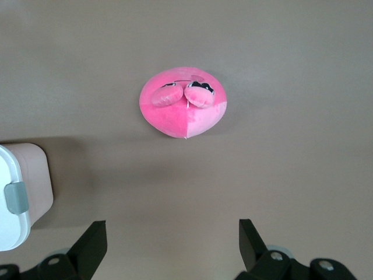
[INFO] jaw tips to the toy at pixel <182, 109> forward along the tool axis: 28 centimeters.
